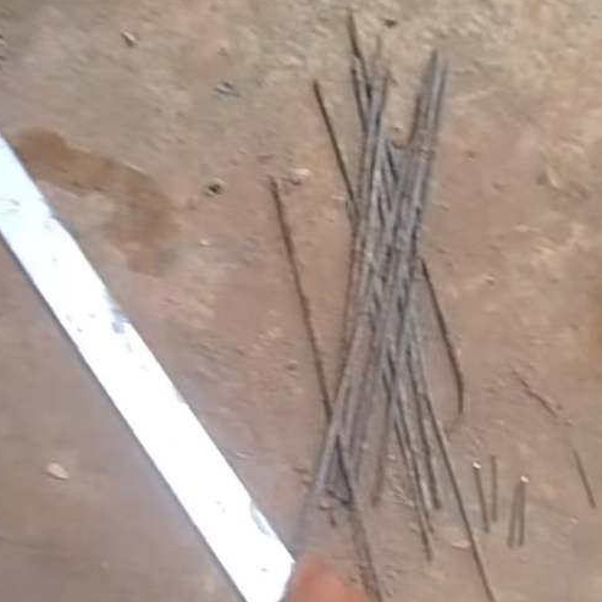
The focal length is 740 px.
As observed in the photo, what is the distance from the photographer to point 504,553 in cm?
81.2

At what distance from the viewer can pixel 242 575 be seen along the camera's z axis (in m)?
0.454

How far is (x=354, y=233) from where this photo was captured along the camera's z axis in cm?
88.3

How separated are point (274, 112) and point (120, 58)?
0.189m

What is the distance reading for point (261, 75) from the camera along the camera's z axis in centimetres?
94.2

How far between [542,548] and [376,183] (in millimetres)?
471

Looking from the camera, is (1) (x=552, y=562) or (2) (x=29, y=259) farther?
(1) (x=552, y=562)

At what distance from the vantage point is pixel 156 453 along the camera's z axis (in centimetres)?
47.7

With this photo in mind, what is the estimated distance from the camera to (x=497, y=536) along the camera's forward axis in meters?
0.816

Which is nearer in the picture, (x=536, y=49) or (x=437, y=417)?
(x=437, y=417)

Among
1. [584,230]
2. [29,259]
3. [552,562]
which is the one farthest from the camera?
[584,230]

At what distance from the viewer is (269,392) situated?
0.846 metres

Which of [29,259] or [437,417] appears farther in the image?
[437,417]

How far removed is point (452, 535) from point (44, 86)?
2.295 feet

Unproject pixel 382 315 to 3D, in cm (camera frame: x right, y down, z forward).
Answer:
(9.6, 1.8, 85.9)

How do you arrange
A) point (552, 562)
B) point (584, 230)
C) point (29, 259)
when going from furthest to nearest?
point (584, 230)
point (552, 562)
point (29, 259)

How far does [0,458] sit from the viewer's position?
83.2cm

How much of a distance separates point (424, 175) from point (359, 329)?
0.683 ft

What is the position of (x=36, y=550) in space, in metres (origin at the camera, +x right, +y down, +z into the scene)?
(-0.279, 0.266, 0.805)

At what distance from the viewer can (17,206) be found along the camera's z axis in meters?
0.548

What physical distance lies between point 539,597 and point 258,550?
487 mm

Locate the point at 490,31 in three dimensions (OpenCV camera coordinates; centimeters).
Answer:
(24.6, -34.6, 96.5)

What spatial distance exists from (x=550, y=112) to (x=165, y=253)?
51.1 centimetres
